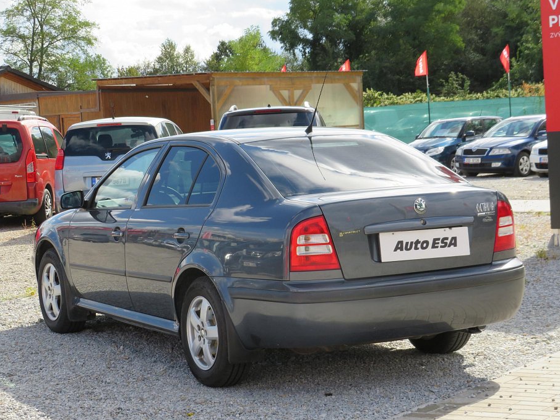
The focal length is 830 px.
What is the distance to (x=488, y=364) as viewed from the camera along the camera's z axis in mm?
5203

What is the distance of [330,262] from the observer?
4335mm

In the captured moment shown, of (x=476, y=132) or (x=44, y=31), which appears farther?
(x=44, y=31)

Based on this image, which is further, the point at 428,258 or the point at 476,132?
the point at 476,132

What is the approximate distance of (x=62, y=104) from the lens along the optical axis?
29227 millimetres

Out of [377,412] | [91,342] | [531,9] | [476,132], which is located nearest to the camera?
[377,412]

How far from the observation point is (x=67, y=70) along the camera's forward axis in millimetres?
73180

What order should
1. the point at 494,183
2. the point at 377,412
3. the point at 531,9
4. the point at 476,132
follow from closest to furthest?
the point at 377,412 → the point at 494,183 → the point at 476,132 → the point at 531,9

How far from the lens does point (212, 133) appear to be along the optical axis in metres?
5.58

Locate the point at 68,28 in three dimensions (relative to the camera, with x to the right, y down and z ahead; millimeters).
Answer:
(-18321, -15750, 71550)

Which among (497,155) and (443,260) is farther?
(497,155)

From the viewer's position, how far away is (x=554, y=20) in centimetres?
896

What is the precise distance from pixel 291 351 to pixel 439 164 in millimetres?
1621

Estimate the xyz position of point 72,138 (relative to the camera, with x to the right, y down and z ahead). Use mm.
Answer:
(-3265, -1118, 12979)

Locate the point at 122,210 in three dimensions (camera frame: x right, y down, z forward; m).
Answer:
(-1.13, 0.00, 5.90)

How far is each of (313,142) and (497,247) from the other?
4.34 ft

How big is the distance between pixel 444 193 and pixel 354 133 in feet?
3.50

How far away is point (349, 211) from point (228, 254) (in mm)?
753

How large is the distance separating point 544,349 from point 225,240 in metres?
2.35

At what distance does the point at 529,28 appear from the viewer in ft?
219

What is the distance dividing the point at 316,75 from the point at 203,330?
2069cm

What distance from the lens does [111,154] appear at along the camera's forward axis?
12.7m

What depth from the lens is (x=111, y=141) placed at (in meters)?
12.8
